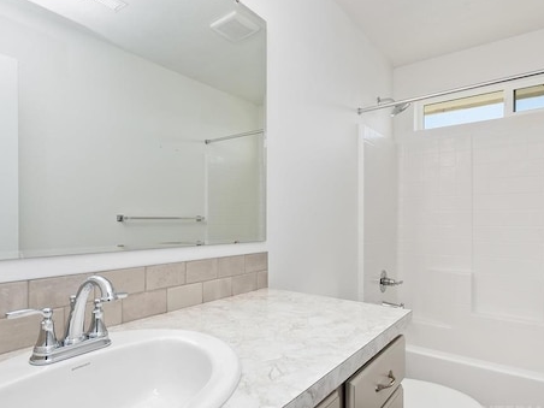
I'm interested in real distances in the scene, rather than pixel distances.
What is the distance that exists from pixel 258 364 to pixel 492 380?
184 cm

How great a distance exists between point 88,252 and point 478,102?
293 centimetres

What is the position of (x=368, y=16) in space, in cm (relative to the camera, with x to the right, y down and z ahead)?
(56, -111, 226)

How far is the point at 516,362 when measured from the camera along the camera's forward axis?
2.40 metres

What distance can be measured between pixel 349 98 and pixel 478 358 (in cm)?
190

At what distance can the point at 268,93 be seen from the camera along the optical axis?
58.0 inches

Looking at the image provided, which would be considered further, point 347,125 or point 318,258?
point 347,125

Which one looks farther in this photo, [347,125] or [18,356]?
[347,125]

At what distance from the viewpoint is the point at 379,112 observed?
2682mm

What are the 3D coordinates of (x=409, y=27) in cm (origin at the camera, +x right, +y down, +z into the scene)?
(85, -111, 241)

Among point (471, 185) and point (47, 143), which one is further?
point (471, 185)

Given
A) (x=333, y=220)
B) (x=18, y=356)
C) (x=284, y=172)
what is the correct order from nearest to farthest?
1. (x=18, y=356)
2. (x=284, y=172)
3. (x=333, y=220)

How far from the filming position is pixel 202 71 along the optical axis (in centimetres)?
125

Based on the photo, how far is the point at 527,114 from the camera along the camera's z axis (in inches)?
101

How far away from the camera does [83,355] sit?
659 millimetres

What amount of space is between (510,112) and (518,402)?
1864 millimetres

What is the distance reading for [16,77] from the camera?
744mm

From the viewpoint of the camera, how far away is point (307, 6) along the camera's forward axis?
1.80 m

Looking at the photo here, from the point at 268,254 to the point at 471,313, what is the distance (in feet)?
6.08

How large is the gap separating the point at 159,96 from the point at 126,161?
9.7 inches

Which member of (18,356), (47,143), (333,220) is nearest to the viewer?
(18,356)

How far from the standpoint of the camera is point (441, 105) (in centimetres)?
297

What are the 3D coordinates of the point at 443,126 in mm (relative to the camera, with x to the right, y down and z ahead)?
(1250, -561, 2820)
